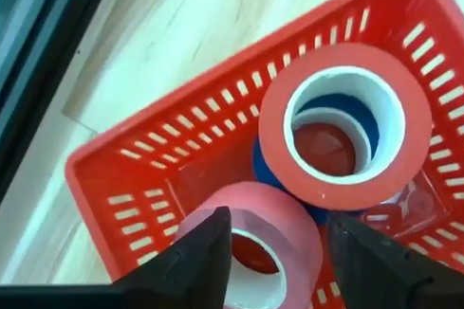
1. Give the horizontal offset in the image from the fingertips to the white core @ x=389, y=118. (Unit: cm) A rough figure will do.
4 cm to the right
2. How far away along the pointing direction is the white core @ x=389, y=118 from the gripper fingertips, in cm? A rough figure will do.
2 cm
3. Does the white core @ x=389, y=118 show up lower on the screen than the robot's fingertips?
no
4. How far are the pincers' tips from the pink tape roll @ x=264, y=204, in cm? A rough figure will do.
1 cm
